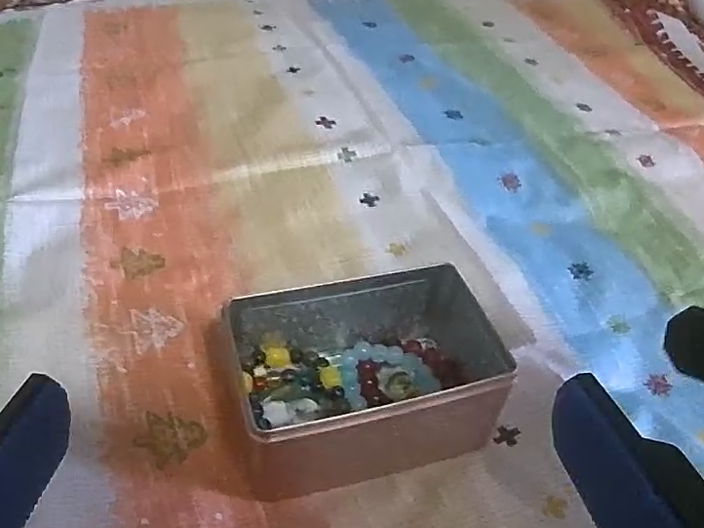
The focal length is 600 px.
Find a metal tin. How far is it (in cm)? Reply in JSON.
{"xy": [318, 455], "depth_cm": 27.8}
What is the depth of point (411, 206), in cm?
49.1
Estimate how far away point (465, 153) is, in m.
0.553
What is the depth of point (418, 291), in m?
0.361
